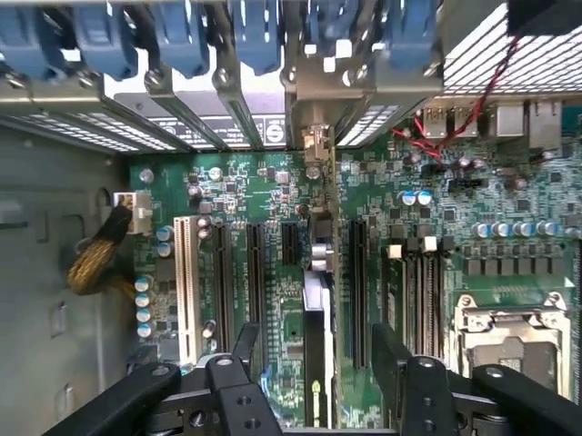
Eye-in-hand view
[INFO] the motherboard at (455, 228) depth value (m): 0.22
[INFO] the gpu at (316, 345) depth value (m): 0.15
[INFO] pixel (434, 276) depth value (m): 0.22
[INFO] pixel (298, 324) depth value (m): 0.22
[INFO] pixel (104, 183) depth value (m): 0.20
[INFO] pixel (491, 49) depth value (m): 0.13
